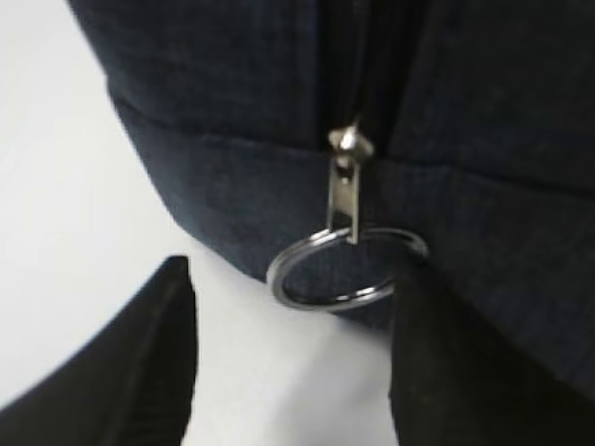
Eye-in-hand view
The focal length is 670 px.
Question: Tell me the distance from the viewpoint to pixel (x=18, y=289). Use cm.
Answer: 21 centimeters

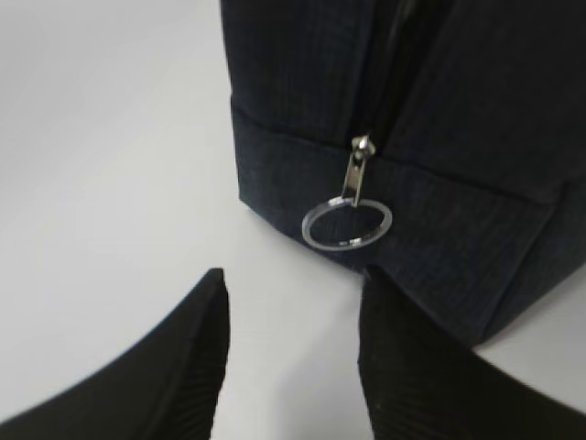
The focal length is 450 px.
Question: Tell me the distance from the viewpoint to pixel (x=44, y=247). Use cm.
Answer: 24 centimeters

